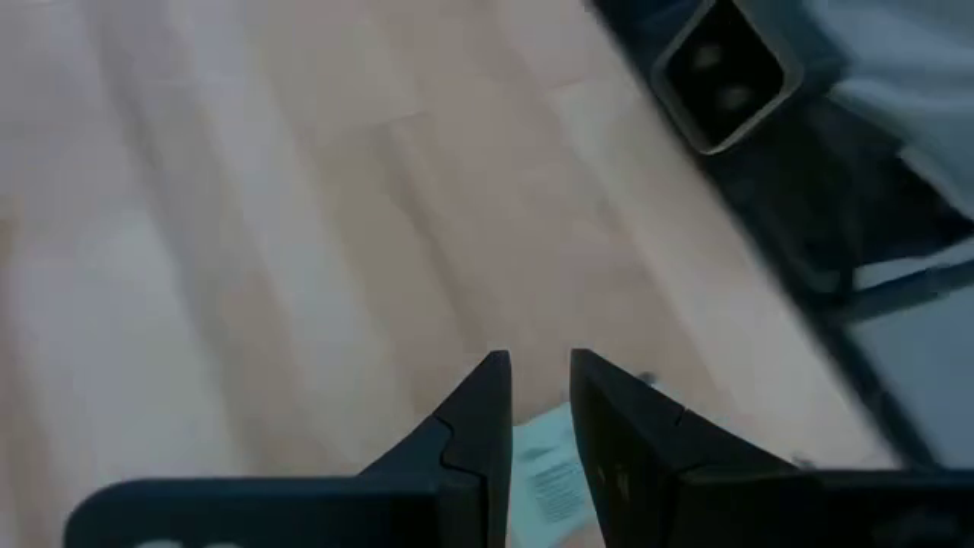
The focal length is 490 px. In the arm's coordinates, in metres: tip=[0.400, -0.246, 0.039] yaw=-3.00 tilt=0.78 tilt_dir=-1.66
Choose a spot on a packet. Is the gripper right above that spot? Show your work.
Packet: pixel (542, 475)
Spot straight below the gripper: (497, 395)
Offset right in the picture ≈ 0.013 m
Offset up in the picture ≈ -0.022 m
Picture right, in the arm's axes = (cos(yaw), sin(yaw)) = (cos(-3.00), sin(-3.00)) = (-0.990, -0.141)
Picture up, in the arm's axes = (-sin(yaw), cos(yaw)) = (0.141, -0.990)
Move = offset right * picture right + offset up * picture up = 0.013 * (-0.990, -0.141) + (-0.022) * (0.141, -0.990) = (-0.016, 0.020) m
Goal = tip + move = (0.400, -0.246) + (-0.016, 0.020) = (0.384, -0.226) m
Distance to move = sqrt((-0.016)^2 + 0.020^2) = 0.026 m
Lined up (within 0.02 m)? 0.026 >= 0.02, so no
